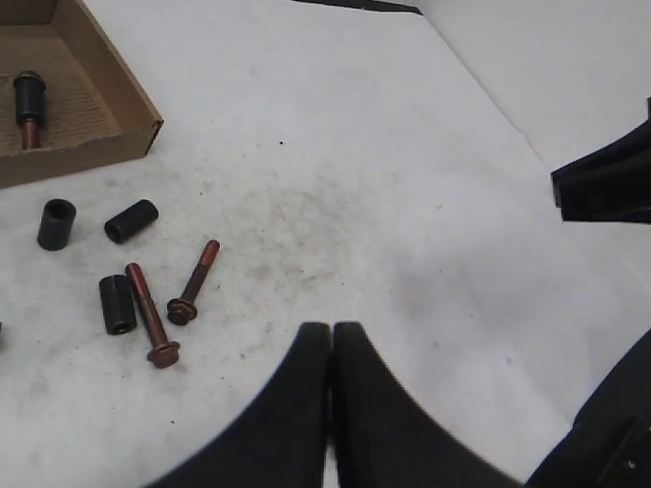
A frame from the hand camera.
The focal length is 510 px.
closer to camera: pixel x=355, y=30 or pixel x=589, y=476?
pixel x=589, y=476
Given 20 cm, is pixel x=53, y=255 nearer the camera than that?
no
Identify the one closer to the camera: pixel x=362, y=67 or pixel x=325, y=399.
pixel x=325, y=399
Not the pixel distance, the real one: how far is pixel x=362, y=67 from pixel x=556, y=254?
roughly 34.8 cm
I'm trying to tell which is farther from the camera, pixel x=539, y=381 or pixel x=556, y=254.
pixel x=556, y=254
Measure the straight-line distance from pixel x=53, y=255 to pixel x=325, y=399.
roughly 29.1 cm
